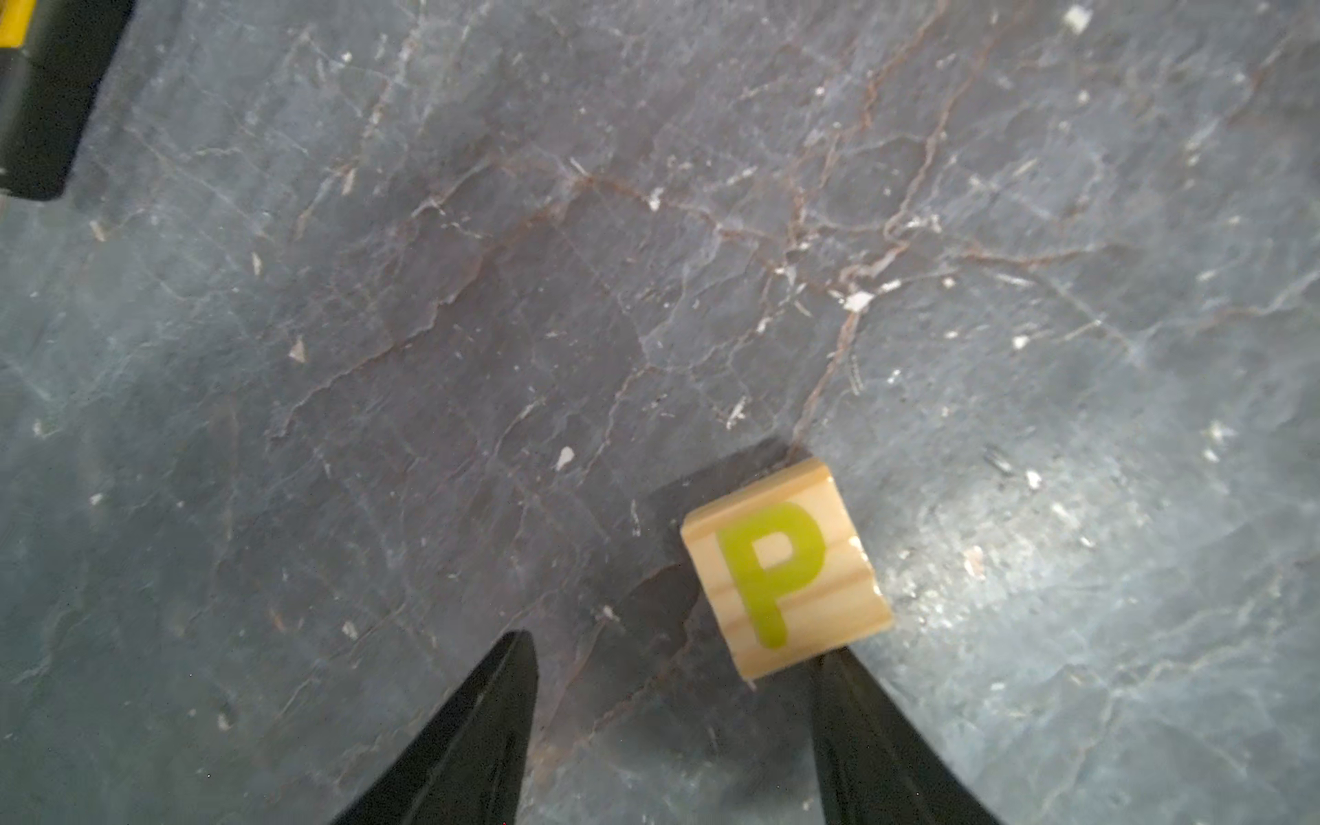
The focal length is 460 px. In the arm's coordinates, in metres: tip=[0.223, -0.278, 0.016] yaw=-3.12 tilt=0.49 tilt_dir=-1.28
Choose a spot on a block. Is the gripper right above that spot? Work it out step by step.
Block: pixel (786, 574)
Spot straight below the gripper: (670, 645)
Error right in the image ≈ 0.022 m
Error up in the image ≈ 0.020 m
Image right, in the arm's axes = (cos(yaw), sin(yaw)) = (cos(-3.12), sin(-3.12)) = (-1.000, -0.022)
Image up, in the arm's axes = (-sin(yaw), cos(yaw)) = (0.022, -1.000)
Move = error right × image right + error up × image up = 0.022 × (-1.000, -0.022) + 0.020 × (0.022, -1.000) = (-0.022, -0.020) m
New position = tip + move = (0.223, -0.278) + (-0.022, -0.020) = (0.201, -0.298) m
Distance to move = √((-0.022)² + (-0.020)²) = 0.030 m
Lined up (within 0.02 m)? 0.030 ≥ 0.02, so no
